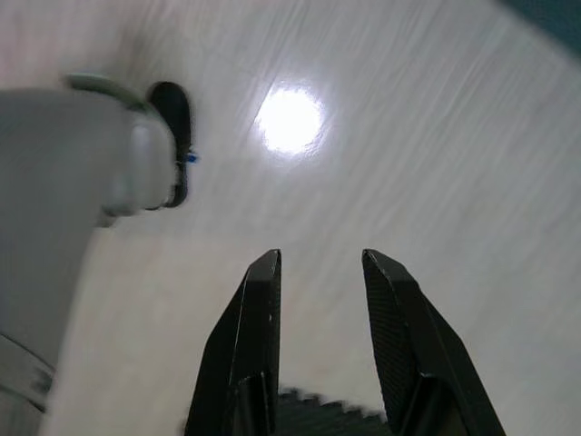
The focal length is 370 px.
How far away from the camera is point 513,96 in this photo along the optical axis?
2.004ft

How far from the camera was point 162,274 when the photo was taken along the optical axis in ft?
2.09

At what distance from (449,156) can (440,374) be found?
25.20 inches

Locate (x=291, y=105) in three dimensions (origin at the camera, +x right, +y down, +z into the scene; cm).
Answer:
(0.3, -17.2, 58.6)

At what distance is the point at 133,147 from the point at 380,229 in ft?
1.66

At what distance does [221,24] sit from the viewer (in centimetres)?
53.3

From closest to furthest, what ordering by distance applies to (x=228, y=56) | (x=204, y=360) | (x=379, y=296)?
(x=204, y=360) < (x=379, y=296) < (x=228, y=56)

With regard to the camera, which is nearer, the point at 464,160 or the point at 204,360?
the point at 204,360

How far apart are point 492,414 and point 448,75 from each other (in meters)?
0.63

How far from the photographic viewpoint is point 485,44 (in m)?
0.58

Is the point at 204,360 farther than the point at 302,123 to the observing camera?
No

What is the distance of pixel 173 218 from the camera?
2.024ft

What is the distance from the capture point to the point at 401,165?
641 mm

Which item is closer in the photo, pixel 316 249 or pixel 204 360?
pixel 204 360

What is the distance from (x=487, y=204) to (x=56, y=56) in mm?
746

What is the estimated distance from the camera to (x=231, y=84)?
0.56m

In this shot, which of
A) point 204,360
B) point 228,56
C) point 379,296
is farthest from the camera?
point 228,56

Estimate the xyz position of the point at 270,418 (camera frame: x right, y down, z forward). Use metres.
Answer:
(-0.004, 0.038, 0.068)

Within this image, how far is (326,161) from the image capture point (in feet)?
2.05

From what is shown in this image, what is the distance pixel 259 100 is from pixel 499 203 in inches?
19.12

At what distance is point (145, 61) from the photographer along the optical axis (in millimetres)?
531

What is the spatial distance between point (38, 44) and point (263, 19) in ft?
1.03

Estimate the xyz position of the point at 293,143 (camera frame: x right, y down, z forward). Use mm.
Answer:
(6, -117, 608)
